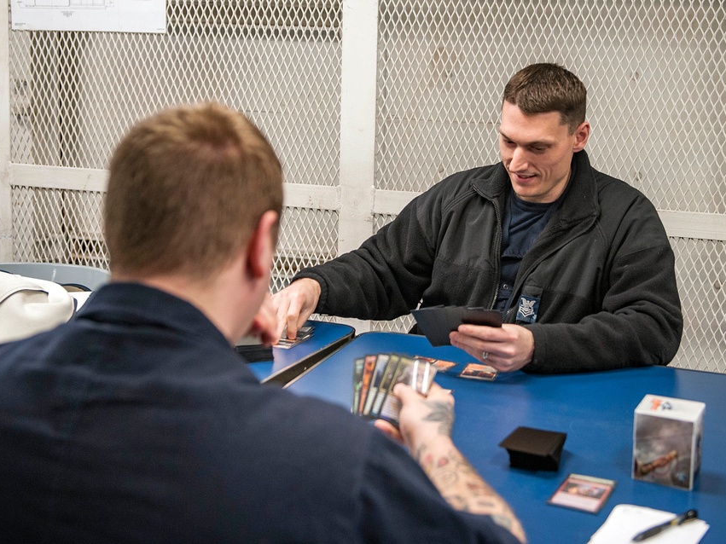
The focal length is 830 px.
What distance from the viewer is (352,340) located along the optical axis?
242cm

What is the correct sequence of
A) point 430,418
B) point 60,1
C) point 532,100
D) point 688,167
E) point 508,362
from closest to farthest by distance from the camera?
point 430,418 → point 508,362 → point 532,100 → point 688,167 → point 60,1

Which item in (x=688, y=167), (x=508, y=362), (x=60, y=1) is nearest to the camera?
(x=508, y=362)

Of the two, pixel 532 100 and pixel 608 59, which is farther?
pixel 608 59

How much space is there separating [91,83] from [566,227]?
2340 mm

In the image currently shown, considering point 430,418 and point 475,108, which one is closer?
point 430,418

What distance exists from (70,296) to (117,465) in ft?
4.50

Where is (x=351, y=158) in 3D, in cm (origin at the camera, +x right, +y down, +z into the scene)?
(-5, -47, 344)

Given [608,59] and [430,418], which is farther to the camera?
[608,59]

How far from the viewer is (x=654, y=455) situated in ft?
5.11

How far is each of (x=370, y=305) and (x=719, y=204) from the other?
141 cm

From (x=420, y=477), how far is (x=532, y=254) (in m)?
1.68

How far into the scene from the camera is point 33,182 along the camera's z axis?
3.83 meters

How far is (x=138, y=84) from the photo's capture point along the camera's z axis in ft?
12.2

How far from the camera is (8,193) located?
12.7 ft

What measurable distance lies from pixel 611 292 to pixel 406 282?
28.3 inches

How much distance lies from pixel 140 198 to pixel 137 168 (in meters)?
0.04

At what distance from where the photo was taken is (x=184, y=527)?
835 mm

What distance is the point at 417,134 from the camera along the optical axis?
3412mm

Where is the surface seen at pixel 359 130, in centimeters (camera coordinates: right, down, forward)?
(-1, -58, 342)

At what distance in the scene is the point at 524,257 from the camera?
255cm

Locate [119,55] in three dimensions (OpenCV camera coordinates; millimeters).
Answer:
(-1096, -972, 3711)

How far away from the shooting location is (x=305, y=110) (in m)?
3.53
